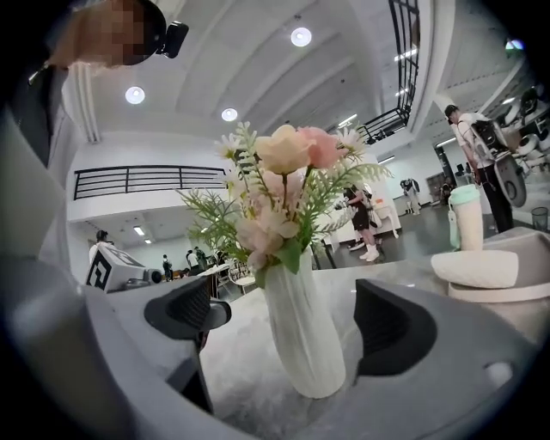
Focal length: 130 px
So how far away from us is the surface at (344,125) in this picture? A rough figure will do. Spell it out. six hundred forty-three centimetres
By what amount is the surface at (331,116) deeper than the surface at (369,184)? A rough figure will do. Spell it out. two hundred ninety-two centimetres
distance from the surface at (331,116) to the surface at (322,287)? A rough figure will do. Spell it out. eight hundred thirty-five centimetres
